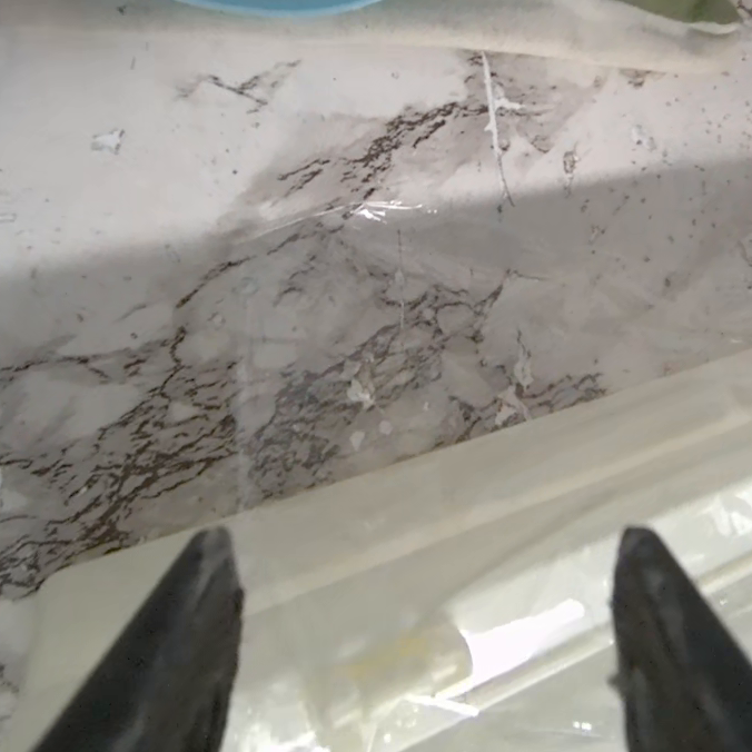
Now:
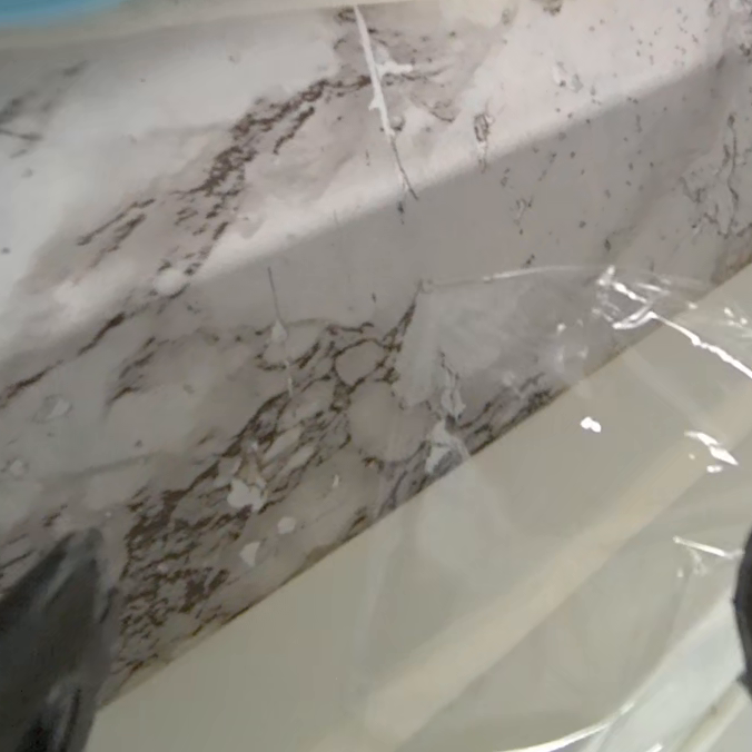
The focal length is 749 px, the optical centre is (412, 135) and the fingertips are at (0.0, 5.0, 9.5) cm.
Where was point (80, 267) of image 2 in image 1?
[277, 195]
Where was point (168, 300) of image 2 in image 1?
[328, 233]
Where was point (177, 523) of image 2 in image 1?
[310, 397]
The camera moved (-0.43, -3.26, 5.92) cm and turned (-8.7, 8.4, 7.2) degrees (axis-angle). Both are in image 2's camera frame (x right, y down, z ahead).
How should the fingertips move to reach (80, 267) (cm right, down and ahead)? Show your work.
Same point in image 1: (277, 195)
Lens distortion: small
With the camera's turn undone = (277, 195) rotated by (8.7, -8.4, -7.2) degrees = (162, 105)
Disparity in y = 105 - 267 = -162 px
Pixels from centre = 105 - 135 = -30 px
Depth = (focal length * move down - pixels from centre * move ahead) / disparity = (749 * (-3.26) - (-30) * 5.92) / (-162) = (-2441.74 - (-177.6)) / (-162) = -2264.14 / (-162) = 14.0 cm
Right of the camera ~ -6.2 cm
Down from the camera ~ 2.3 cm
Offset = (right, down, depth) - fingertips = (-6.2, 2.3, 14.0) - (0.0, 5.0, 9.5) = (-6.2, -2.7, 4.5) cm
Would closing now pinch that exact spot? no
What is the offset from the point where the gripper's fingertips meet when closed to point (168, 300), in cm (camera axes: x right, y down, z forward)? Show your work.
Same point in image 1: (328, 233)
Lens distortion: small
With the camera's turn undone = (328, 233) rotated by (8.7, -8.4, -7.2) degrees = (222, 137)
Disparity in y = 137 - 300 = -163 px
Pixels from centre = 137 - 135 = 2 px
Depth = (focal length * move down - pixels from centre * move ahead) / disparity = (749 * (-3.26) - 2 * 5.92) / (-163) = (-2441.74 - 11.84) / (-163) = -2453.58 / (-163) = 15.1 cm
Right of the camera ~ -4.9 cm
Down from the camera ~ 3.1 cm
Offset = (right, down, depth) - fingertips = (-4.9, 3.1, 15.1) - (0.0, 5.0, 9.5) = (-4.9, -1.9, 5.6) cm
Would closing now pinch that exact spot? no
